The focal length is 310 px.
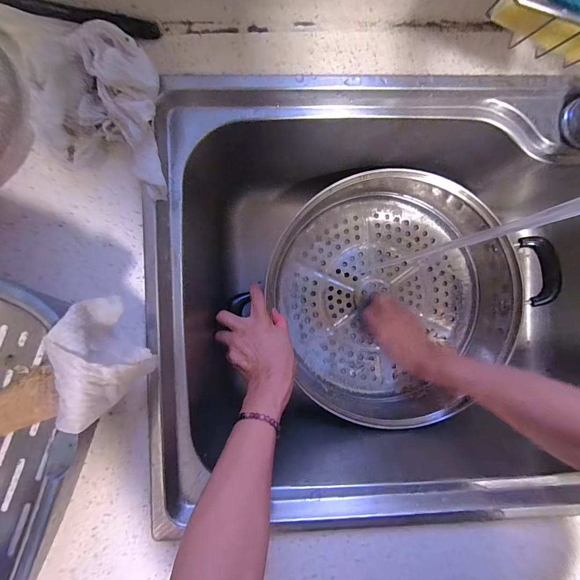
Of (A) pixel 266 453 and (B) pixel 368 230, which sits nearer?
(A) pixel 266 453

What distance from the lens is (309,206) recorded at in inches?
16.78

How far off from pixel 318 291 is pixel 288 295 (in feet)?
0.166

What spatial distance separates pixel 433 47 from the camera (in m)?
0.312

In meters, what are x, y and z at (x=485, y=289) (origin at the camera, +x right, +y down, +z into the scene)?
(0.326, 0.000, 0.511)

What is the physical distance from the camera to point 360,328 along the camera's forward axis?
0.524m

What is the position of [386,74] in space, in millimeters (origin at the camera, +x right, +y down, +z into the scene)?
(98, -219, 312)

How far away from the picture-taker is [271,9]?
0.950 ft

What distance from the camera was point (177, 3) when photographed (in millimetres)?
287

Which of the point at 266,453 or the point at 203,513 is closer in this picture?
the point at 203,513

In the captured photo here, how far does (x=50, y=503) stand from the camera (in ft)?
0.659

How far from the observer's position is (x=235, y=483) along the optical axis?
10.52 inches

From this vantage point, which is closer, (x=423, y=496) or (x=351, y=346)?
(x=423, y=496)

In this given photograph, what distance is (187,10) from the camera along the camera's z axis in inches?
11.38

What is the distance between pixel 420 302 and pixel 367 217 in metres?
0.170

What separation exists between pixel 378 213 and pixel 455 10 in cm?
26.7

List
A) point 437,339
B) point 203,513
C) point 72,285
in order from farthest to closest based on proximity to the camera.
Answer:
1. point 437,339
2. point 72,285
3. point 203,513

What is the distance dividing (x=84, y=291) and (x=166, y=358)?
0.334 ft

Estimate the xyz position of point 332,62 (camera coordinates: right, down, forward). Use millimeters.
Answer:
(43, -229, 308)

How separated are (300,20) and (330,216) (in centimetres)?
26.6

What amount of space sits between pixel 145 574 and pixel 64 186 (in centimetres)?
39.1

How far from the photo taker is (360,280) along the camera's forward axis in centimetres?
52.3

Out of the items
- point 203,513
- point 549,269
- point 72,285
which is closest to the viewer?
point 203,513
